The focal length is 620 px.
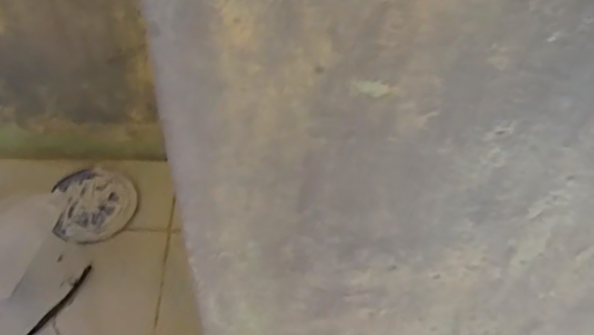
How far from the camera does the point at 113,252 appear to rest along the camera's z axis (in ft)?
2.741

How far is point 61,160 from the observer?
938 millimetres

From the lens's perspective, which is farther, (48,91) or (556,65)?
(48,91)

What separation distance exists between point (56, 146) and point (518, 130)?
784mm

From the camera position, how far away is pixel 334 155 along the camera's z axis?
0.948 feet

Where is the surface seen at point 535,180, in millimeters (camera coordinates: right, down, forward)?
(115, 6, 307)

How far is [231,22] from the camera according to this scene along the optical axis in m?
0.226

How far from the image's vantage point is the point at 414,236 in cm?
34.3

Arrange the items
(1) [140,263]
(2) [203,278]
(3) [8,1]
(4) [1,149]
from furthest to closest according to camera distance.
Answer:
(4) [1,149], (1) [140,263], (3) [8,1], (2) [203,278]

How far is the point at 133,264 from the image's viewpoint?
0.813 metres

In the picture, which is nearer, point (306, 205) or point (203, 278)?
point (306, 205)

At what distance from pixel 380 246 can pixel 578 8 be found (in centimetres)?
17.0

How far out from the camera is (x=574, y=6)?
0.745 ft

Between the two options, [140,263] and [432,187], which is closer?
[432,187]

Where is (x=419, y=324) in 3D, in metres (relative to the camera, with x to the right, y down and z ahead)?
(0.084, 0.108, 0.435)

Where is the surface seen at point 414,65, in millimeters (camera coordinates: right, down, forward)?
(46, -40, 247)

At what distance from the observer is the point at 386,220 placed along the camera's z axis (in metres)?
0.331

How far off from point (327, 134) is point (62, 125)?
704 mm

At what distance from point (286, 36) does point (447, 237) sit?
166mm

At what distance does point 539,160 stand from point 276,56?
138 millimetres

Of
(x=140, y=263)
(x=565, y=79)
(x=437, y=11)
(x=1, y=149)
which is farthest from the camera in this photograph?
(x=1, y=149)

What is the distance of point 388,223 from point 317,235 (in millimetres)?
40

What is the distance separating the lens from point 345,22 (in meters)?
0.230
